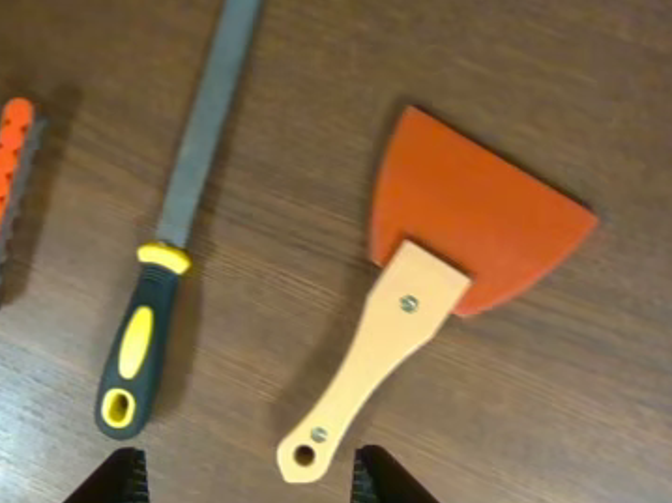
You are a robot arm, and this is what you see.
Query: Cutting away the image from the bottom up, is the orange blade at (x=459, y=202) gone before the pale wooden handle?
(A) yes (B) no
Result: B
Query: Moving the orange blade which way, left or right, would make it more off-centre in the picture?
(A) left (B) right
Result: B
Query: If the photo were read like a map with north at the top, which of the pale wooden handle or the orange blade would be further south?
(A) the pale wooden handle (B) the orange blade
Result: A
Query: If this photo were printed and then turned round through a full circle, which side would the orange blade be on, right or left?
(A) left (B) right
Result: B
